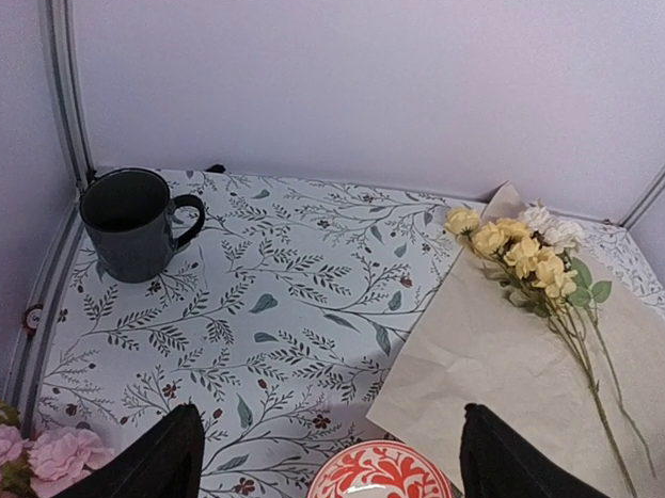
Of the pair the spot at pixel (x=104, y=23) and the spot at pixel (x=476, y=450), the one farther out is the spot at pixel (x=104, y=23).
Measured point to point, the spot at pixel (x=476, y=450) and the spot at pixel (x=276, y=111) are four hundred forty-eight millimetres apart.
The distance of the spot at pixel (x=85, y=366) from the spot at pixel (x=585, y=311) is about six hundred sixty-three millimetres.
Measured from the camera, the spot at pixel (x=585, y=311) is four hundred seventy-eight millimetres away.
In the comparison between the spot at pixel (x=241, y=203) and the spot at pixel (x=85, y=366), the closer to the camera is the spot at pixel (x=85, y=366).
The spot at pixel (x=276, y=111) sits four hundred forty-seven millimetres from the camera.
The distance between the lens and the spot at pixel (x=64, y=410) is two hundred thirty-nine millimetres.
